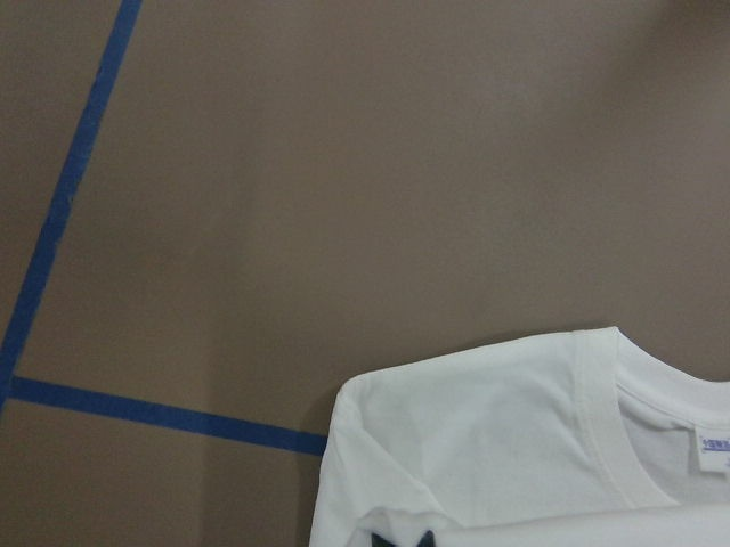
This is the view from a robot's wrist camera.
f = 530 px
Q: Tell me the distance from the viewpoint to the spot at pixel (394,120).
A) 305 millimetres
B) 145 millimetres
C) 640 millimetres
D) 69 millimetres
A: A
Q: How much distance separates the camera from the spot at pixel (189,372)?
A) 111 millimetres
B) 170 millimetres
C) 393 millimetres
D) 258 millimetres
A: D
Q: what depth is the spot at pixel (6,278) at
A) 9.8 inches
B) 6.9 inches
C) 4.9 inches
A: A
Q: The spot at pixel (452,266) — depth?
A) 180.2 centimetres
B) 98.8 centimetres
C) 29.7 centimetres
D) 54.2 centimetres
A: C
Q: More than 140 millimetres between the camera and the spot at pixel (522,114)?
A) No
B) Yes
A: B
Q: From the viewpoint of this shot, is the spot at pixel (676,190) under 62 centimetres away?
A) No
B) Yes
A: B
